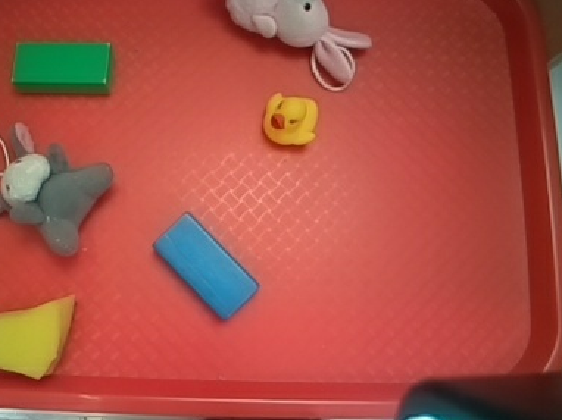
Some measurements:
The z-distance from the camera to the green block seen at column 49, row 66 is 0.295 m.
